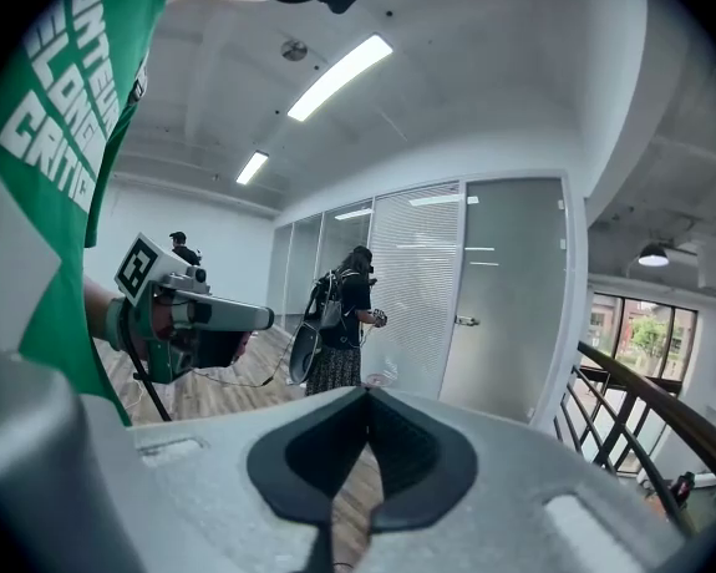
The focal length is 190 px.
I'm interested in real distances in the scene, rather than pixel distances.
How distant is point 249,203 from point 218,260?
145.7 centimetres

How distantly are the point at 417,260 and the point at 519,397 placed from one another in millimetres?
1516

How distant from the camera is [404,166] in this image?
1.93 m

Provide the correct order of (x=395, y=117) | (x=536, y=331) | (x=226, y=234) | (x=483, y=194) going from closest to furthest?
(x=536, y=331) → (x=483, y=194) → (x=395, y=117) → (x=226, y=234)

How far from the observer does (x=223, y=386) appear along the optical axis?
61.91 inches

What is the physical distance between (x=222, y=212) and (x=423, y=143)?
13.899 ft

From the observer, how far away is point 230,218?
12.349 feet

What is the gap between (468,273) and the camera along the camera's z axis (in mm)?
1455

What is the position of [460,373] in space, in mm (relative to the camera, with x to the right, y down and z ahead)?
(892, 764, 1423)

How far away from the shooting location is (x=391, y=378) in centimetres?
187.5

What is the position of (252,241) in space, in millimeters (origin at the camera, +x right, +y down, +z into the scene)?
(-2516, -1080, 4108)

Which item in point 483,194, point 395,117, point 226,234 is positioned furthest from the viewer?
point 226,234

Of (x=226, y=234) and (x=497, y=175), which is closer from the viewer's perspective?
(x=497, y=175)

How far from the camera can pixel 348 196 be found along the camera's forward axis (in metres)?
2.55

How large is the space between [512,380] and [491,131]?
2259 millimetres

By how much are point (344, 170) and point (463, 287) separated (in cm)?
247.6

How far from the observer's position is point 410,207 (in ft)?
6.10

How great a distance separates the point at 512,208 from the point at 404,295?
4.176ft

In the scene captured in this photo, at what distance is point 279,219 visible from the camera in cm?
426.1

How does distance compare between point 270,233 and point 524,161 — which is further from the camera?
point 270,233

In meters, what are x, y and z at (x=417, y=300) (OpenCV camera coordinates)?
(0.576, 0.138, 1.748)

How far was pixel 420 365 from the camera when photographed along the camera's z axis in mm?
1668

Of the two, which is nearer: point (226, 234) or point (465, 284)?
point (465, 284)
